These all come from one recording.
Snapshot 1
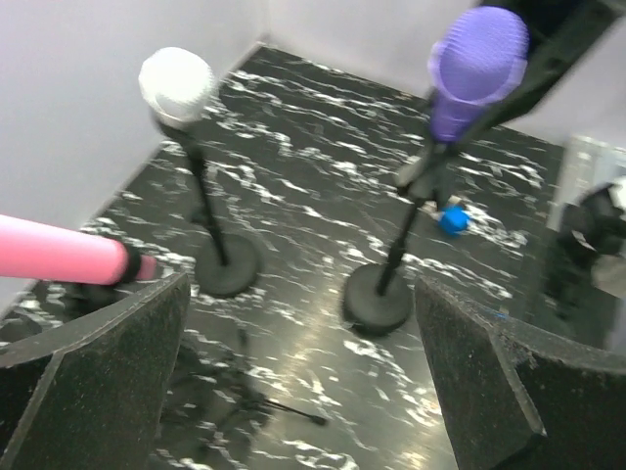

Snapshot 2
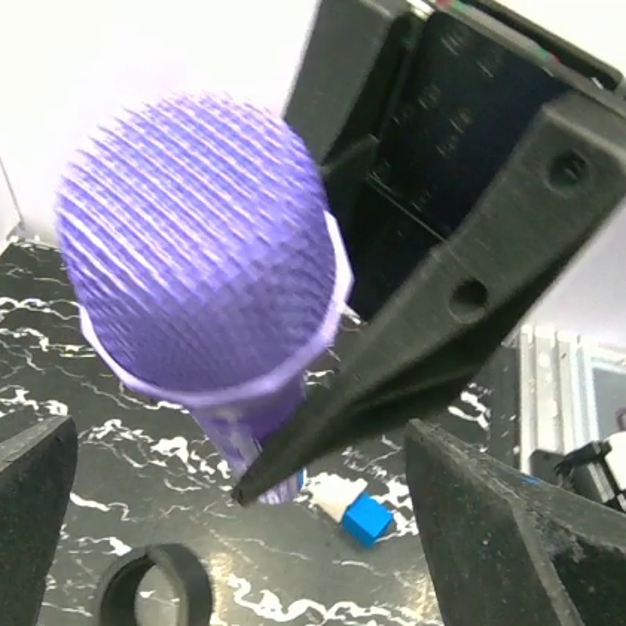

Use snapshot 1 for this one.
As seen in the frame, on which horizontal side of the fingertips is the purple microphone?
right
